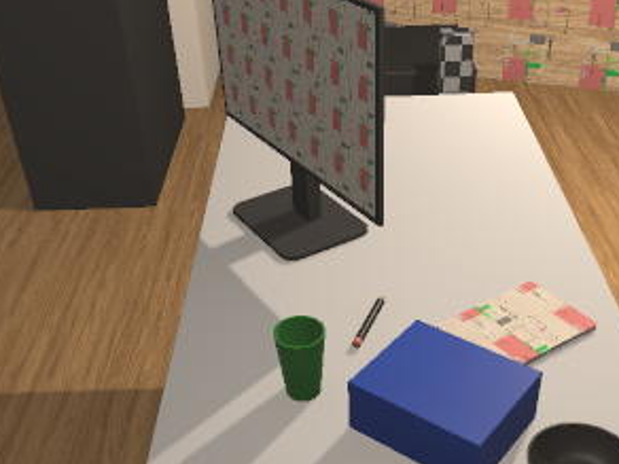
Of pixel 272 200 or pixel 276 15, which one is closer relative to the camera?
pixel 276 15

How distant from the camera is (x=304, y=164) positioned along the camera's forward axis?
1.33m

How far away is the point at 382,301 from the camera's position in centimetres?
119.3

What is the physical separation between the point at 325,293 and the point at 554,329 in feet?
1.13

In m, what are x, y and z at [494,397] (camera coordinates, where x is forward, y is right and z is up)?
(0.911, 0.216, -0.191)

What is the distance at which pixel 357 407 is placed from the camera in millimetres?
960

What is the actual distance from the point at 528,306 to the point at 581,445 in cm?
28.1

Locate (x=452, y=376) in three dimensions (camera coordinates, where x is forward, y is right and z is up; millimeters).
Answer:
(946, 172, -173)

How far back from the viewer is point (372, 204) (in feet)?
3.86

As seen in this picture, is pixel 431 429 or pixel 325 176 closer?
pixel 431 429

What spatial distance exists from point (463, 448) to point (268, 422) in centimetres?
26.2

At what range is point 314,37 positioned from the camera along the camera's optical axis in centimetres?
117.4

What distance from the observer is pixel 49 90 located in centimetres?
272.3

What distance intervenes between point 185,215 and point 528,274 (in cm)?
181.9

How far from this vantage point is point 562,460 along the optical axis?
0.92 metres

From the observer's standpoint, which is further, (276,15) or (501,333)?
(276,15)

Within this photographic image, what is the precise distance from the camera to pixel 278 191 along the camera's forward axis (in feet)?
4.93
